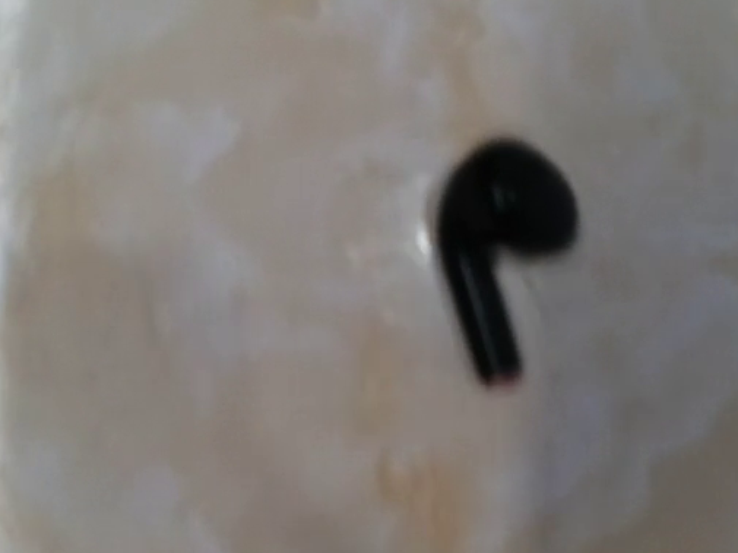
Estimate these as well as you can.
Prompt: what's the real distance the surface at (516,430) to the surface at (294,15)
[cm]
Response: 6.6

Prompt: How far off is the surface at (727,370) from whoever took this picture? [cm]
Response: 10.5

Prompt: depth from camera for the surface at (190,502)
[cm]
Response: 9.6

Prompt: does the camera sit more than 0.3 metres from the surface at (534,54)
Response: no

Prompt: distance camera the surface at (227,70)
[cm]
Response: 10.0

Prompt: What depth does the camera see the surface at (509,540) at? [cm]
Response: 10.0

